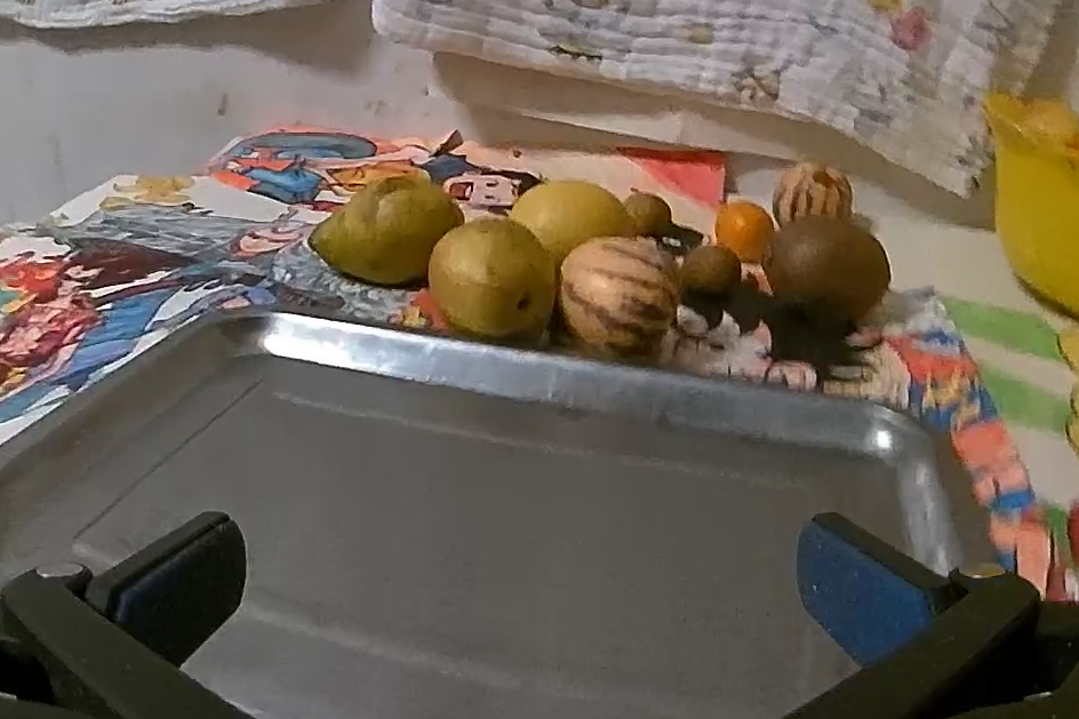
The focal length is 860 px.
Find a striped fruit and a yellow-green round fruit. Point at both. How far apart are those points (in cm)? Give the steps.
Striped fruit: pixel (620, 293), depth ≈ 33.6 cm
Yellow-green round fruit: pixel (493, 274), depth ≈ 33.8 cm
Difference in the image plane ≈ 5.0 cm
Depth difference = 33.8 - 33.6 = 0.2 cm
Straight-line distance = √(difference in the image plane² + depth difference²) = √(5.0² + 0.2²) = 5.0 cm
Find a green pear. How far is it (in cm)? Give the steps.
Pixel: (389, 232)
Edge pixels: (351, 278), (432, 183)
Apparent span = √((432 - 351)² + (278 - 183)²) = 125 px
Real span ≈ 6.1 cm
Depth = focal length · real span / apparent span = 860 · 6.1 / 125 = 42.0 cm
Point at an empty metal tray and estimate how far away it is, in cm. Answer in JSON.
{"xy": [910, 450], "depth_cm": 27.8}
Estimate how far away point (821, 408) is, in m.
0.302
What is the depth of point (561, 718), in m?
0.186
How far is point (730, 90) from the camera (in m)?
0.543
